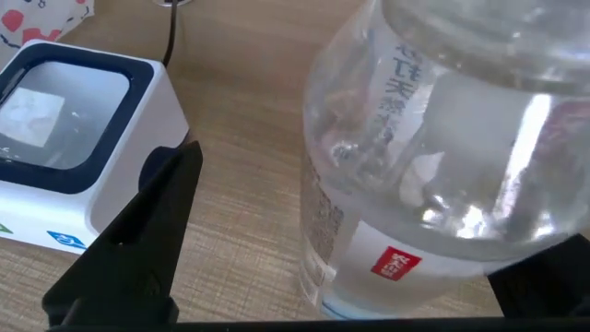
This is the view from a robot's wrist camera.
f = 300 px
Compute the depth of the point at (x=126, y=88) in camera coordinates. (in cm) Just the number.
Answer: 17.8
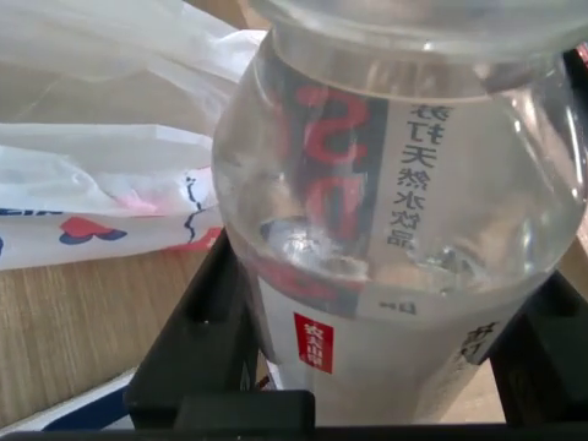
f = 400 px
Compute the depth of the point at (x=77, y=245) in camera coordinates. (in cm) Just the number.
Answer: 20.8
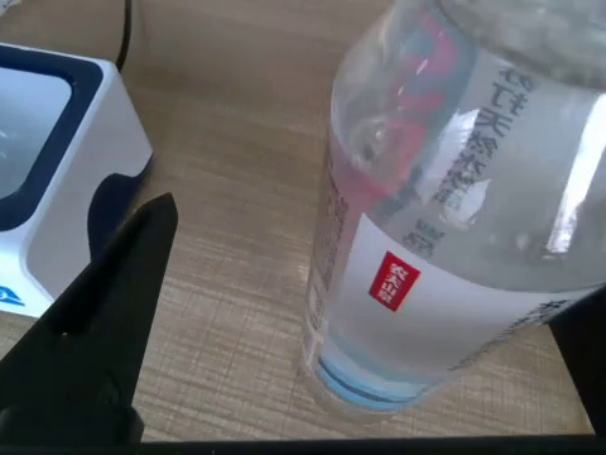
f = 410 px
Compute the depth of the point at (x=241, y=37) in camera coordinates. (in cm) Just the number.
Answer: 29.1
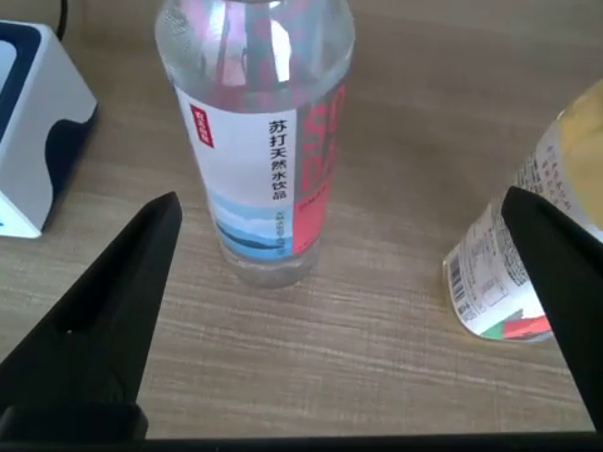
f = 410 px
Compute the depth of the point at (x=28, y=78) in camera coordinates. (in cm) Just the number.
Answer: 22.7
